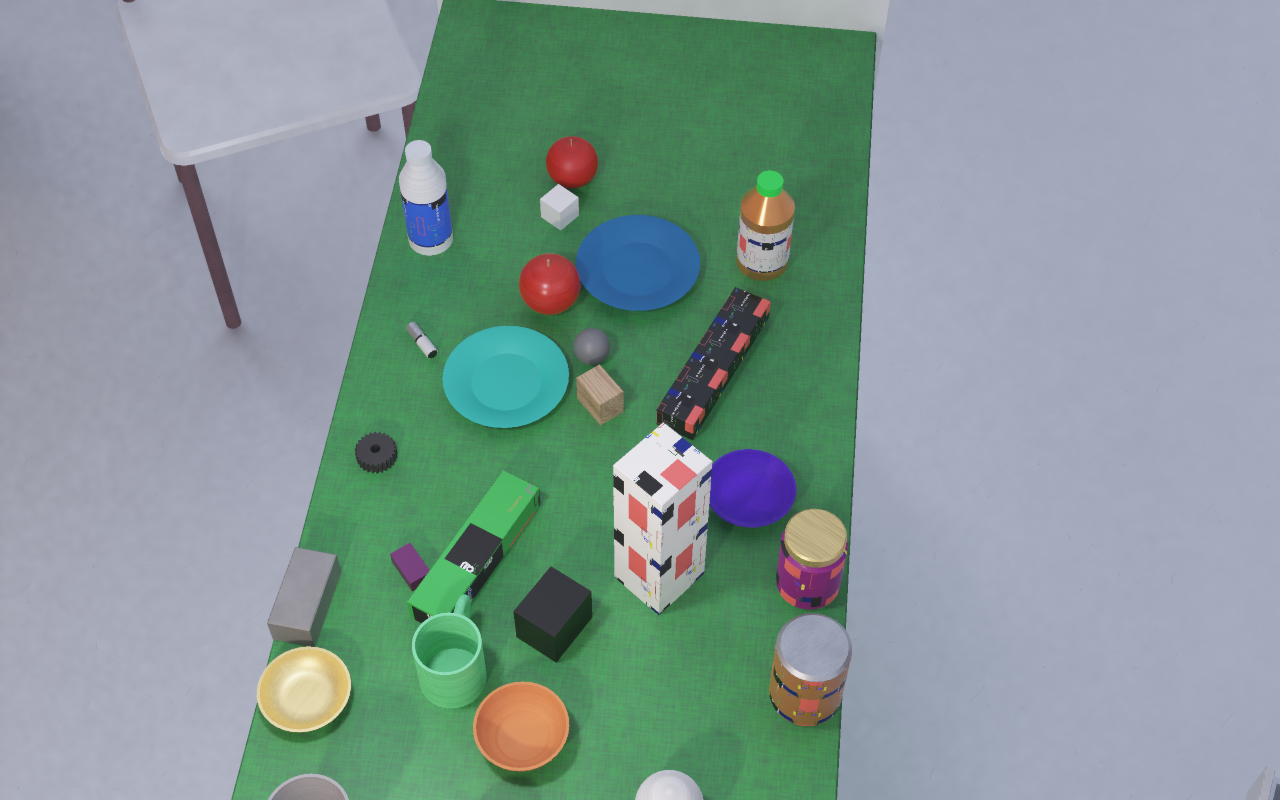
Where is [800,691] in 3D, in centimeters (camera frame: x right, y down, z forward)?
(15.6, 28.4, 167.2)

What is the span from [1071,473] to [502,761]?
1553mm

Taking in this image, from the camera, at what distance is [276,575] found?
2.836m

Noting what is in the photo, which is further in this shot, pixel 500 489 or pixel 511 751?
pixel 500 489

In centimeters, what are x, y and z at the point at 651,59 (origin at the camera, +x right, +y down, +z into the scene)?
(1.5, -45.3, 228.7)

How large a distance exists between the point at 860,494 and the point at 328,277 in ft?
3.498

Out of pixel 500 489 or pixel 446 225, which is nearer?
pixel 500 489

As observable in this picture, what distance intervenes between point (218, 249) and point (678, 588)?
146.4 cm

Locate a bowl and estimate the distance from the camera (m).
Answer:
[521, 726], 1.731 m

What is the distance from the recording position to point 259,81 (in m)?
2.848

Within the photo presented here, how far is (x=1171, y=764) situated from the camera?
265.4cm

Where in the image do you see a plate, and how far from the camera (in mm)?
(505,376), 1981 mm

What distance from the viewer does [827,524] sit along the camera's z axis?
175.4 centimetres

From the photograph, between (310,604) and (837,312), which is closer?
(310,604)

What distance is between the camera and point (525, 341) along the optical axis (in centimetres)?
200.1

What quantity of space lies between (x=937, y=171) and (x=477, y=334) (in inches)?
63.28

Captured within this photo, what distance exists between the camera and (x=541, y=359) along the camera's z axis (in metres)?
1.990

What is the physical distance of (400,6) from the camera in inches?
142.65

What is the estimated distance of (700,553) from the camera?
1.790 metres
